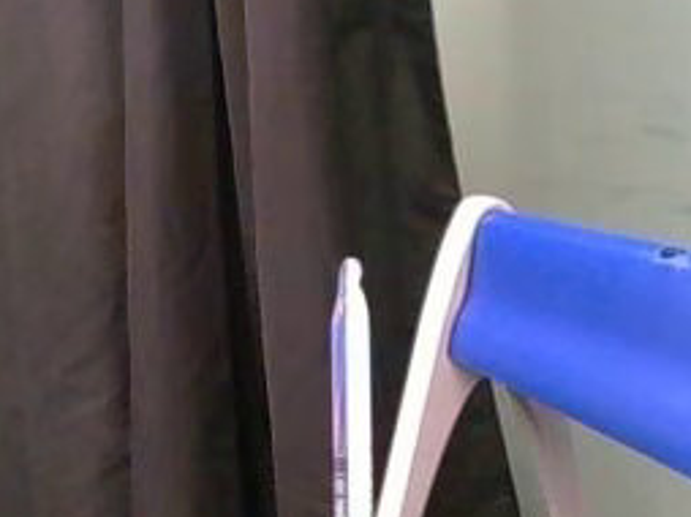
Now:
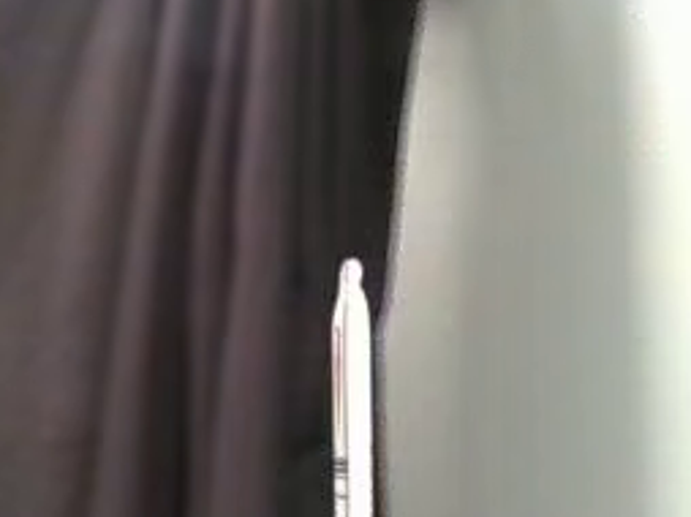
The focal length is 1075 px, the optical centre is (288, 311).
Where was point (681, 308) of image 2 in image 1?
out of view
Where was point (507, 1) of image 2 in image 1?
out of view
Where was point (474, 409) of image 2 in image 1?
out of view
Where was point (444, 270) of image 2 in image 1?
out of view
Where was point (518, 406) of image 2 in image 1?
out of view
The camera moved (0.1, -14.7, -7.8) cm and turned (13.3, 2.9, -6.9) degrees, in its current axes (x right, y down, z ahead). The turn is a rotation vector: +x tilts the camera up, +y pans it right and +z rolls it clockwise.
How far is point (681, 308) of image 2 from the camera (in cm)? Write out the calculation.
Match in image 1: out of view, so can't triangulate
Depth ≈ 91.9 cm
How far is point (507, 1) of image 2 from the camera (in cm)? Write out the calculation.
Match in image 1: out of view, so can't triangulate
Depth ≈ 121.5 cm
